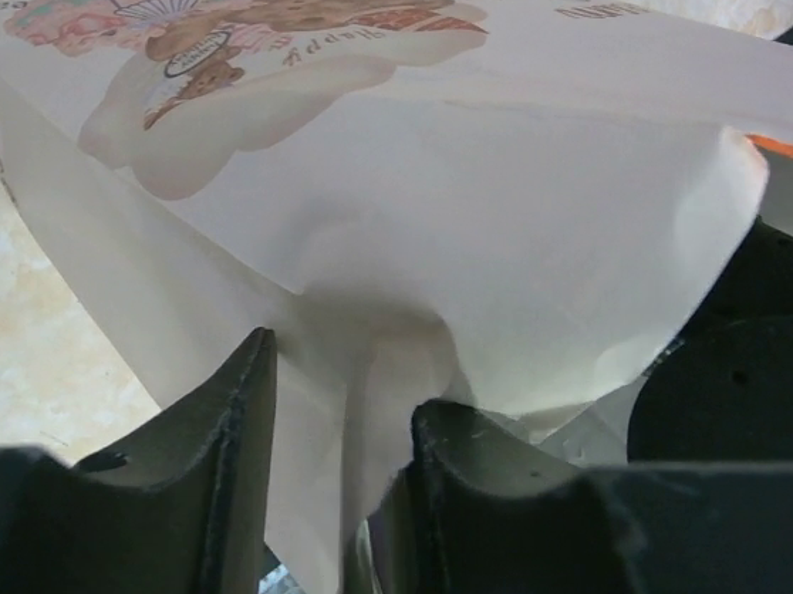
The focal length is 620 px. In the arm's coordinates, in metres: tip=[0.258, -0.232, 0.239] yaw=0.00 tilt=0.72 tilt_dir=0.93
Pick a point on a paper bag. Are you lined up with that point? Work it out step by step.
Paper bag: pixel (381, 149)
Going straight down, the gripper lands at: (132, 182)
Offset right in the picture ≈ 0.010 m
Offset up in the picture ≈ 0.045 m
Picture right, in the arm's axes = (cos(yaw), sin(yaw)) = (cos(0.00), sin(0.00)) = (1.000, 0.000)
Picture up, in the arm's axes = (-sin(yaw), cos(yaw)) = (0.000, 1.000)
Move = offset right × picture right + offset up × picture up = 0.010 × (1.000, 0.000) + 0.045 × (0.000, 1.000) = (0.010, 0.045) m
Target = tip + move = (0.258, -0.232) + (0.010, 0.045) = (0.268, -0.187) m
Length of the move = √(0.010² + 0.045²) = 0.046 m
Lined up (within 0.02 m)? 0.046 ≥ 0.02, so no
